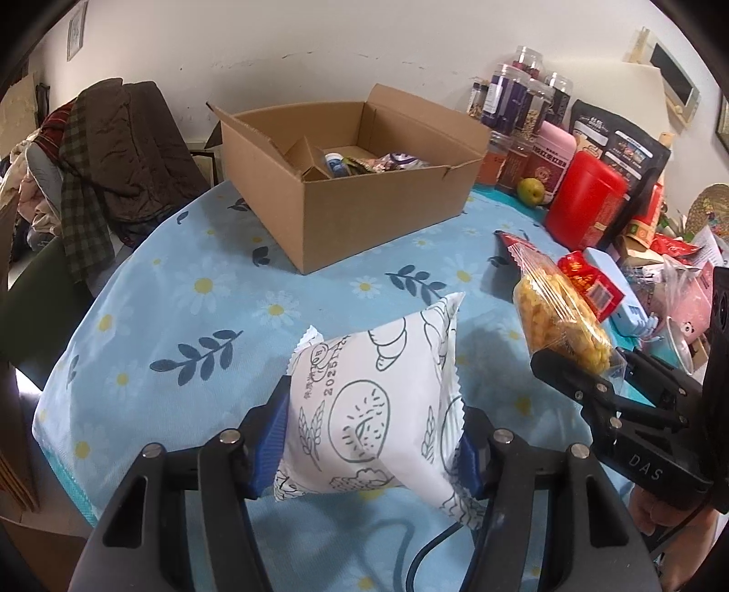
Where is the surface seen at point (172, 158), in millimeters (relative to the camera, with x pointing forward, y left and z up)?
(595, 564, 445)

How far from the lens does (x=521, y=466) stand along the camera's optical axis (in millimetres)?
60

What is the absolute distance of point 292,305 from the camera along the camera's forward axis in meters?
0.207

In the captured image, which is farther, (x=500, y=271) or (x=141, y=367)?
(x=500, y=271)

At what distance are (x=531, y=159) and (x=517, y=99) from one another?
0.143 m

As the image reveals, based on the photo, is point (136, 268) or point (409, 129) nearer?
point (136, 268)

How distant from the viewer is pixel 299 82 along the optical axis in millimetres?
525

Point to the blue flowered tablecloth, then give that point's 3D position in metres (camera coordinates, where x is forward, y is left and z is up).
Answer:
[192,319], at (0.179, 0.127, -0.008)

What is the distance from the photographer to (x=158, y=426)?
0.128m

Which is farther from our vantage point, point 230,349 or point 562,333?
point 230,349

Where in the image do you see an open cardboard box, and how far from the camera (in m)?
(365, 214), 0.219 m

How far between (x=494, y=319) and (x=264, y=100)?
78.5 cm

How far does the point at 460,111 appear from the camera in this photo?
1.571ft

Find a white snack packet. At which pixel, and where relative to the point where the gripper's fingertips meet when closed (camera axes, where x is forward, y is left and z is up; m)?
[374, 396], offset (-0.044, -0.004, 0.006)

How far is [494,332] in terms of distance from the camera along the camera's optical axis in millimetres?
219

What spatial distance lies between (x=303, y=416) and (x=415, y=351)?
0.153 ft

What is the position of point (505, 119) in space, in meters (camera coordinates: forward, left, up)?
(0.312, -0.216, 0.288)

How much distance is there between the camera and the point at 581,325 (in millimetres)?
113

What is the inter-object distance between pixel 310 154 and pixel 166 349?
0.754ft

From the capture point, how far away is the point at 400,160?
304 mm
